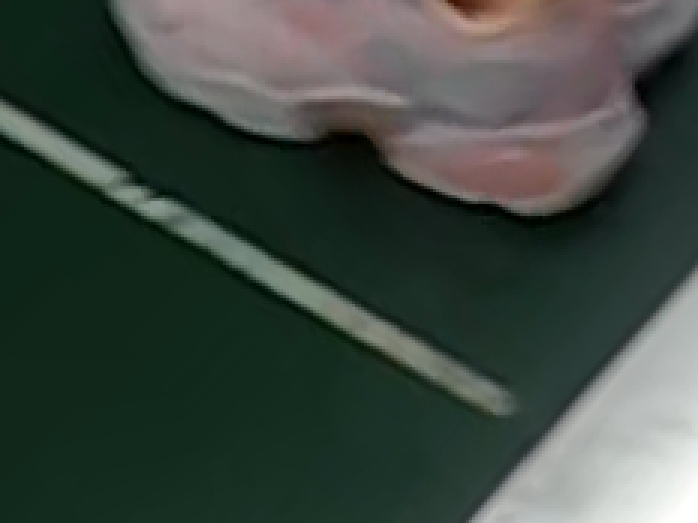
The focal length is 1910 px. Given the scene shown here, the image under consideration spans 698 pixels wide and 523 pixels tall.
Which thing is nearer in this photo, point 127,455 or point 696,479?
point 696,479

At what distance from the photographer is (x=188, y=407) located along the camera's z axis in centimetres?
66.2

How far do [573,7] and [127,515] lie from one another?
0.230m

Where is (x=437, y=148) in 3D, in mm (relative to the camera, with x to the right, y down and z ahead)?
(32, -41, 686)

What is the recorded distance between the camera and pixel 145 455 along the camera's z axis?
659 mm

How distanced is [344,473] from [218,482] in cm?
4.3

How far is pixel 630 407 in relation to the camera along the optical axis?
586 mm

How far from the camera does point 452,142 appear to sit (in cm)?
68.4

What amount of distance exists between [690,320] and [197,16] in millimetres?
228

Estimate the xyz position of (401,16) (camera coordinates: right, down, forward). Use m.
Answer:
(0.018, -0.085, 0.662)

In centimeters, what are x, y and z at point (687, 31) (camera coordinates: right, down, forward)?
(13.1, -8.9, 74.2)

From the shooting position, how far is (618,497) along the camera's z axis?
0.562 metres

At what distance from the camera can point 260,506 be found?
641mm

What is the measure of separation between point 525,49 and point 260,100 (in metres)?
0.111

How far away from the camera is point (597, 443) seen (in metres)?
0.577

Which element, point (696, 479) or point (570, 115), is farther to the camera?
point (570, 115)

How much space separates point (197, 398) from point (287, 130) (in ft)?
0.366

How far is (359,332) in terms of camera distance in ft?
2.140

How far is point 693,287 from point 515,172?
3.50 inches

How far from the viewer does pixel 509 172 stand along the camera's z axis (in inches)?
26.78
